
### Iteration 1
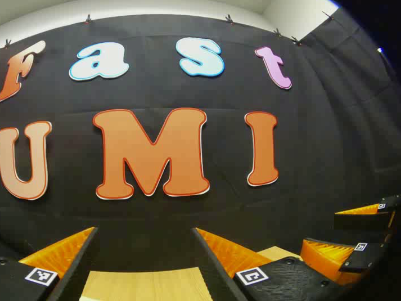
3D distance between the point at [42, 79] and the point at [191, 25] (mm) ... 755
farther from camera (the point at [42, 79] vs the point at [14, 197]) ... point at [42, 79]
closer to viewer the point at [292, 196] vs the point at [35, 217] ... point at [35, 217]
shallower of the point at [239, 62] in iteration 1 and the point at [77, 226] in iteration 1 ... point at [77, 226] in iteration 1
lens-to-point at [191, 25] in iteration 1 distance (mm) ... 707

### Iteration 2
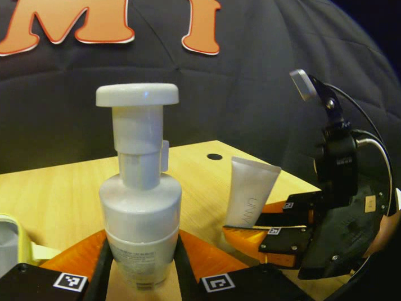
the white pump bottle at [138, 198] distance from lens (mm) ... 83
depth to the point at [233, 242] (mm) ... 199
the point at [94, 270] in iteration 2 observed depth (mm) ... 64
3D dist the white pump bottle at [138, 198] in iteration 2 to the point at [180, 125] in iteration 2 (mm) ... 592
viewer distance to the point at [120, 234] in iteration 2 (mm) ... 82
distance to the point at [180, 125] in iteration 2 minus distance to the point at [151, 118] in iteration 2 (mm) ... 583
